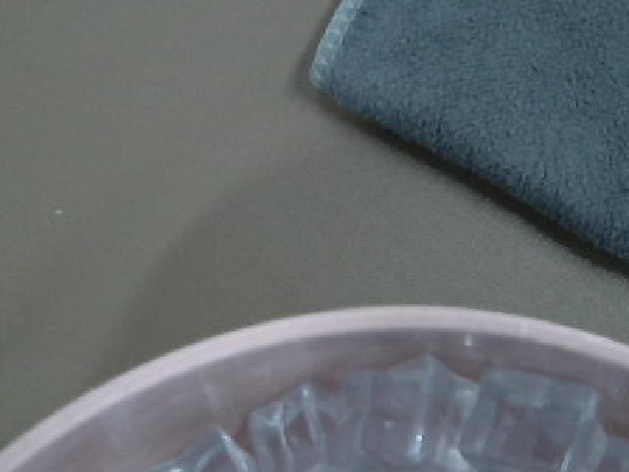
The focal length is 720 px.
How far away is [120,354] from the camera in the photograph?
209mm

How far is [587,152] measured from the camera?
0.204 metres

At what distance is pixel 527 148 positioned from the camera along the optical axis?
8.01 inches

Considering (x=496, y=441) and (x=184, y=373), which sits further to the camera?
(x=496, y=441)

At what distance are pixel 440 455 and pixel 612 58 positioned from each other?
0.133 m

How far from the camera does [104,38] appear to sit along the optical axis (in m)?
0.223

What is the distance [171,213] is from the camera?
215 millimetres

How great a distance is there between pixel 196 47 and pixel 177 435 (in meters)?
0.128

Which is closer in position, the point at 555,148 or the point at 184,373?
the point at 184,373

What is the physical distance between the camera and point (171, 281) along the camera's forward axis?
21.2 centimetres

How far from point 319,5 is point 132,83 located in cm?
6.1

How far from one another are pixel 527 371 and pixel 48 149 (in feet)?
0.507

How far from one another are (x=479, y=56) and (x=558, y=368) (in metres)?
0.107

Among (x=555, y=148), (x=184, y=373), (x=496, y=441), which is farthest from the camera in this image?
(x=555, y=148)

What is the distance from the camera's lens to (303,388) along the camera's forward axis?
140mm

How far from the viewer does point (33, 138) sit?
8.63 inches

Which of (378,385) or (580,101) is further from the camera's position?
(580,101)

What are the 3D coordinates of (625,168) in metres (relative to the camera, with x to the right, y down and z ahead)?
(0.088, -0.019, 0.202)

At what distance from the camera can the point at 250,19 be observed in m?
0.223

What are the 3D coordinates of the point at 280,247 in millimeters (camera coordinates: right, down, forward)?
(-10, 4, 213)

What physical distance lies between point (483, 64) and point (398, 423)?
115 millimetres

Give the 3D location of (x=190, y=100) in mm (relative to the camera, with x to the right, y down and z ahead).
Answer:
(-37, -41, 220)

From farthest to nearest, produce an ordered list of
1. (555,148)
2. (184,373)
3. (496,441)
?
1. (555,148)
2. (496,441)
3. (184,373)
